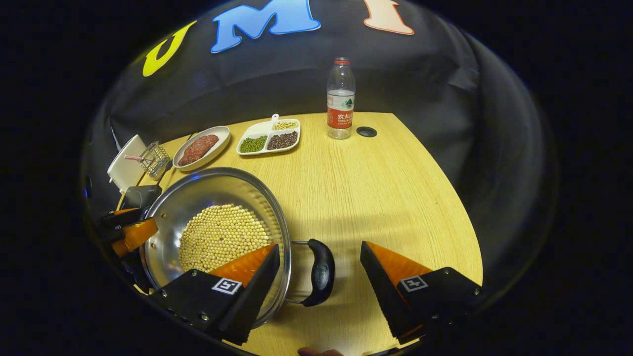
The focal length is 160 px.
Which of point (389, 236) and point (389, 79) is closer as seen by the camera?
point (389, 236)

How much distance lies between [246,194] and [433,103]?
0.653 meters

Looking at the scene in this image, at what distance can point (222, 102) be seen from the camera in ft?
1.356

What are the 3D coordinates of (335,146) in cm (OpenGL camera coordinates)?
(3.9, 8.6, -33.0)

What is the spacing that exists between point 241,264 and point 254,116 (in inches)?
20.79

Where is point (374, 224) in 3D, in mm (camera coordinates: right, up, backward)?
(76, -65, -196)

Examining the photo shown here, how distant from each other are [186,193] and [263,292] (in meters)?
0.228

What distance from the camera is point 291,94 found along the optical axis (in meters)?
0.423

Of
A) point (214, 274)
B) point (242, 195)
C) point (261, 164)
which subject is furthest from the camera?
point (261, 164)

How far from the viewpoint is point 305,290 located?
140 mm

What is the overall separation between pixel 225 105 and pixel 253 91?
0.395 ft

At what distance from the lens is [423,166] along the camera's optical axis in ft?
0.882

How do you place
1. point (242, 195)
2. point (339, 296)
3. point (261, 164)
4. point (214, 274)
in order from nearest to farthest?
point (214, 274), point (339, 296), point (242, 195), point (261, 164)

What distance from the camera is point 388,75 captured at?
1.146ft

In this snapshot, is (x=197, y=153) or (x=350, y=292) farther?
(x=197, y=153)

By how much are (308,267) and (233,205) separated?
154mm

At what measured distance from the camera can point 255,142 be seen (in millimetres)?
351

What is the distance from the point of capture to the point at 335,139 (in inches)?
13.79

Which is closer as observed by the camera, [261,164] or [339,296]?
[339,296]

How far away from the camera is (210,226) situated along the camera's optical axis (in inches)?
7.95

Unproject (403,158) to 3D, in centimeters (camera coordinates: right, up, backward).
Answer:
(17.7, 5.3, -28.8)

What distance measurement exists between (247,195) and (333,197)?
0.126 meters

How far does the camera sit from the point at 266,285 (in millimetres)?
92
